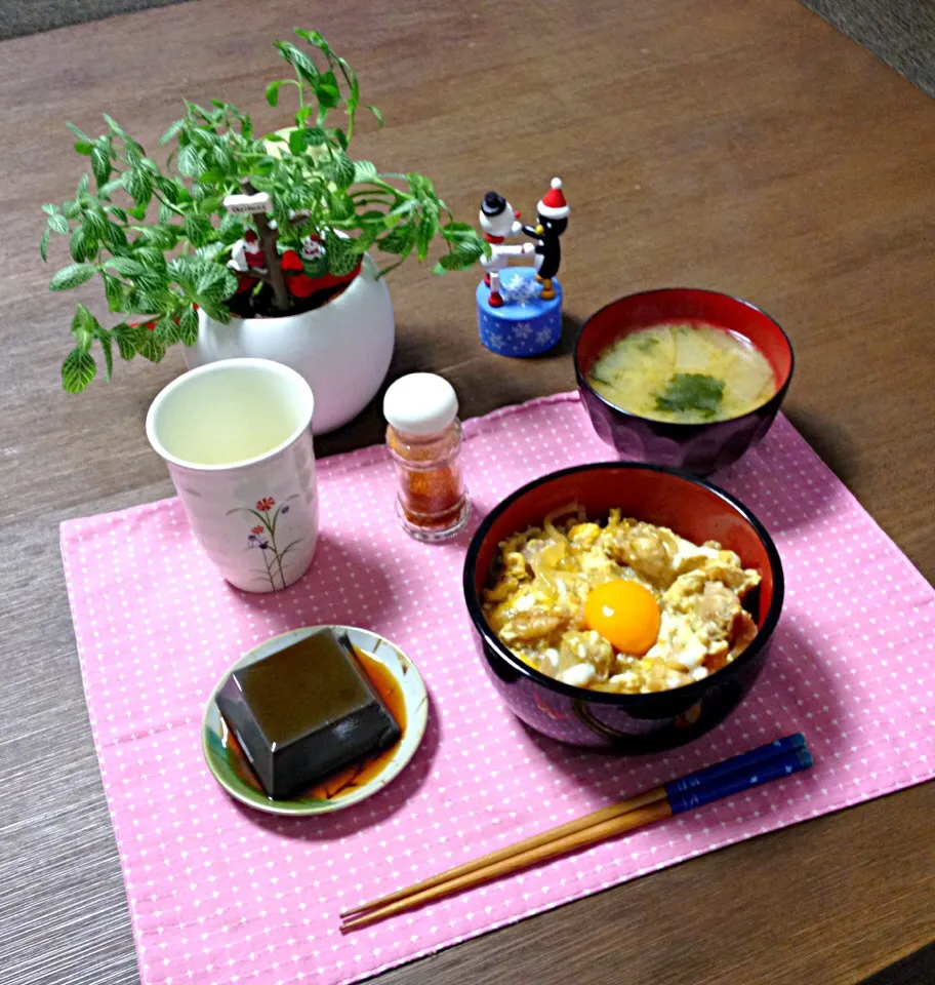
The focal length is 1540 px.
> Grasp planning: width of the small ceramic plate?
99 mm
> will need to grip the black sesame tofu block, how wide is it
66 mm
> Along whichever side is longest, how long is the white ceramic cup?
109 mm
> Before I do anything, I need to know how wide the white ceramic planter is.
104 mm
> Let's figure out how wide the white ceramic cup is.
66 mm
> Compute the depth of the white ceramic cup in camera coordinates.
672 mm
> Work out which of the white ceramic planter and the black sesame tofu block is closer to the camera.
The black sesame tofu block
